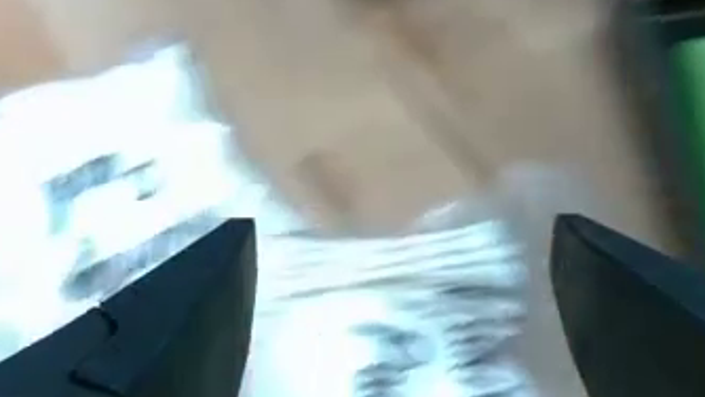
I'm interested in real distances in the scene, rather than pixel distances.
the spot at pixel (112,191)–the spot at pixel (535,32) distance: 143 millimetres
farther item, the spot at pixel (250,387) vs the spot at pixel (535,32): the spot at pixel (535,32)
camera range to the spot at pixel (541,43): 226 millimetres
